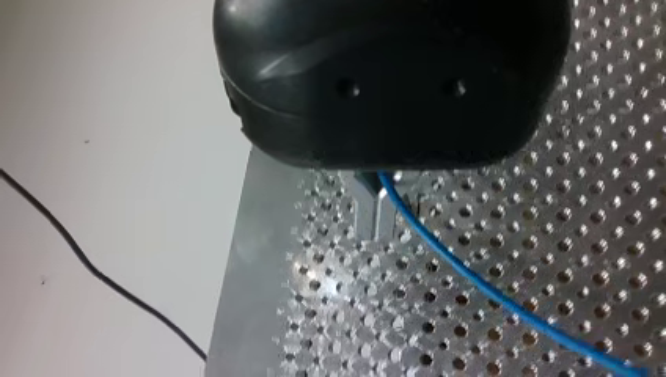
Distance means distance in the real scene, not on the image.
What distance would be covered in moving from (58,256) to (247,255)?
104.6cm

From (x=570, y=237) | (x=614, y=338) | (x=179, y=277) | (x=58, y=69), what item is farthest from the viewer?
(x=58, y=69)

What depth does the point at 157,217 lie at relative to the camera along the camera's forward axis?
44.33 inches

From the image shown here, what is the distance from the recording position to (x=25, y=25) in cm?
153.0

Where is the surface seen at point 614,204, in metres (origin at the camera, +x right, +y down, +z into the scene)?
(0.177, 0.004, 0.305)

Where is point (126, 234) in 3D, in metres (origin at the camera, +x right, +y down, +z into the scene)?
(-0.498, 0.084, 1.134)

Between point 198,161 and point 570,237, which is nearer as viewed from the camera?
point 570,237

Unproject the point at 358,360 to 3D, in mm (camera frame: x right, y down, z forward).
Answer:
(14, 105, 311)

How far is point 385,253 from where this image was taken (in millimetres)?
330

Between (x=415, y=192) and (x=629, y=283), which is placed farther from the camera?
(x=415, y=192)

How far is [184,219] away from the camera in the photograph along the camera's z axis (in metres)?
1.106

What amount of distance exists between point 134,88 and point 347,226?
116.7 centimetres

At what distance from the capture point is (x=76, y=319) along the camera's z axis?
1.117 metres

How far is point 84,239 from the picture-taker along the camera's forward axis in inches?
45.94

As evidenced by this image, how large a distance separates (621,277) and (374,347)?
156 millimetres

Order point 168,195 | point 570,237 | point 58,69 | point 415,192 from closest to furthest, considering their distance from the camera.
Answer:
point 570,237 < point 415,192 < point 168,195 < point 58,69

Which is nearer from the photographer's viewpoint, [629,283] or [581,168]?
[629,283]

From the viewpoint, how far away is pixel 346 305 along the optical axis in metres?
0.325

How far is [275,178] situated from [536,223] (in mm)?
191

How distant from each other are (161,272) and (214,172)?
258 millimetres

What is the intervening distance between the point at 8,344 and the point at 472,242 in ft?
4.158

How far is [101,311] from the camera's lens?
1102mm

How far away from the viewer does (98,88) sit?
135.6 centimetres
